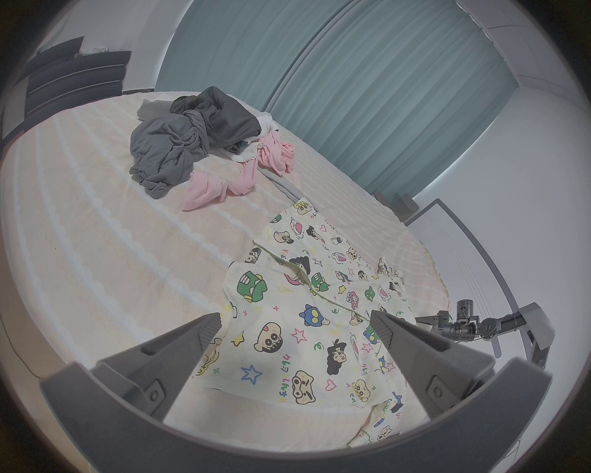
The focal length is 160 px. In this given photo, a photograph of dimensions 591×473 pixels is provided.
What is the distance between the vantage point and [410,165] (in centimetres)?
133.4

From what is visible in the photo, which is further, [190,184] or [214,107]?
[214,107]

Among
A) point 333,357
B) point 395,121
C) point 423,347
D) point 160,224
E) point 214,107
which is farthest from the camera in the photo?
point 395,121

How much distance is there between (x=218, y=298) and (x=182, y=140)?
0.31 metres

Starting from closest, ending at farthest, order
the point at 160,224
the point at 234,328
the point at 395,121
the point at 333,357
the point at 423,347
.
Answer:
the point at 423,347
the point at 234,328
the point at 160,224
the point at 333,357
the point at 395,121

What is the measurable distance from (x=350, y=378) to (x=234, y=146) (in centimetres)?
60.9

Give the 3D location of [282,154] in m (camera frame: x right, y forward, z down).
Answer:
(-0.042, 0.504, -0.277)

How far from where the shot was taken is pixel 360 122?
115.5cm

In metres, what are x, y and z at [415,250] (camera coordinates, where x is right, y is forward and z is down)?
(0.692, 0.773, 0.081)

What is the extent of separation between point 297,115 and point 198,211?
1433mm

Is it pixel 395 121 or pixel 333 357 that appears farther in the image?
pixel 395 121

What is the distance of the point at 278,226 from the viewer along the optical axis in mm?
346

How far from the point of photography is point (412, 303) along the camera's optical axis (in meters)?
0.52

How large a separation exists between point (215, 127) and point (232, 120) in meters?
0.05

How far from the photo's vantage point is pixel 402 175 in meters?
1.43

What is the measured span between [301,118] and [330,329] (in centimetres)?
156.9

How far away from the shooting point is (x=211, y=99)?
0.31 m

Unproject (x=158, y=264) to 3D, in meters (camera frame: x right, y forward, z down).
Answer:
(-0.183, 0.172, 0.038)

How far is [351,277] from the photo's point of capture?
39.9cm

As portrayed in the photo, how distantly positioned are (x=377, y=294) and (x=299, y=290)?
29.9 cm

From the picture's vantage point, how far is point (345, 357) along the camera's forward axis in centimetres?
23.9

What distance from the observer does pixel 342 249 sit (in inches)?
18.04

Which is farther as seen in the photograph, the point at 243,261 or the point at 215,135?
the point at 215,135
